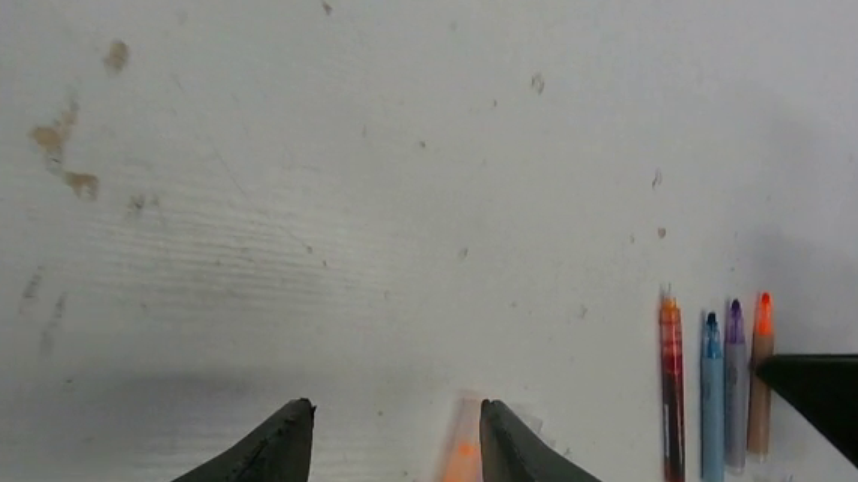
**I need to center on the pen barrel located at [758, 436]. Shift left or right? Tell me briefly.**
My answer: right.

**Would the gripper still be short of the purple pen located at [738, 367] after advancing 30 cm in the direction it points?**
no

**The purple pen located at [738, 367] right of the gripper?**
yes

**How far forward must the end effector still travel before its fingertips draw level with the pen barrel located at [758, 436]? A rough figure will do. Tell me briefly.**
That'd be 10 cm.

